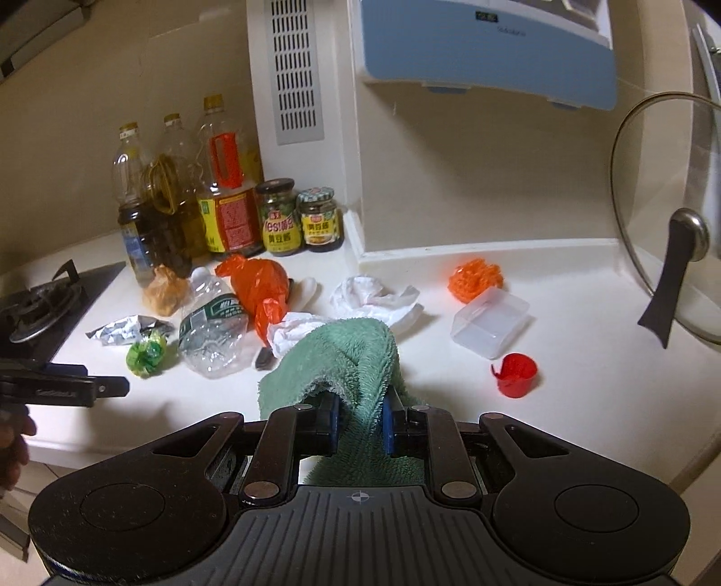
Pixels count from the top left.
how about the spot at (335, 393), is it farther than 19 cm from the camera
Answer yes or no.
no
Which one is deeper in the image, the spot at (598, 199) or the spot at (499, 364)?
spot at (598, 199)
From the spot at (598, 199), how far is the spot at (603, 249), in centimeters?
8.3
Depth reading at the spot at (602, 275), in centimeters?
44.3
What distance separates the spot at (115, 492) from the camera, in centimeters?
4.6
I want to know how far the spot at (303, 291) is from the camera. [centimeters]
45.5
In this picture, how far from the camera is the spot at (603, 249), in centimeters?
42.9
